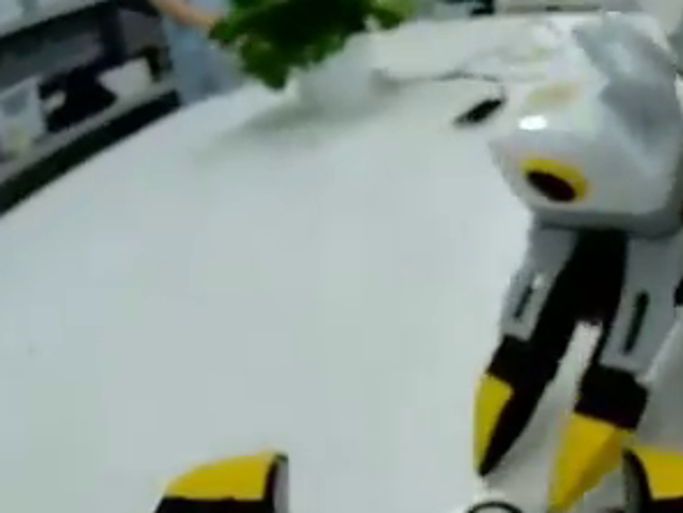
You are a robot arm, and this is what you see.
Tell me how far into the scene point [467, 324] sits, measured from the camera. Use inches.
Roughly 12.4 inches.
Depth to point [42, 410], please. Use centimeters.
Roughly 33.7 centimeters.
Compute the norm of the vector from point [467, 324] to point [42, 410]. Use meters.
Roughly 0.345 meters.
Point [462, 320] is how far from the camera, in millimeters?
Roughly 321 millimeters.
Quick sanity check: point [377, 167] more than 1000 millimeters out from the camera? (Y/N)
N.
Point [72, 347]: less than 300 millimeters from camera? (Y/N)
N.
